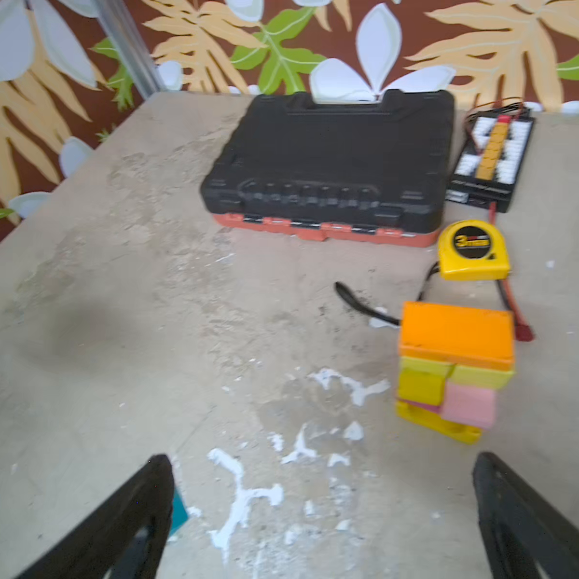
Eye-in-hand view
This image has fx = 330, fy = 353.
### For the yellow tape measure located at (471, 244), what's the left/right correction for the gripper?
right 14.2 cm

### Distance from the jaw tips to the yellow tape measure located at (471, 244) along the approach axis?
around 22.2 cm

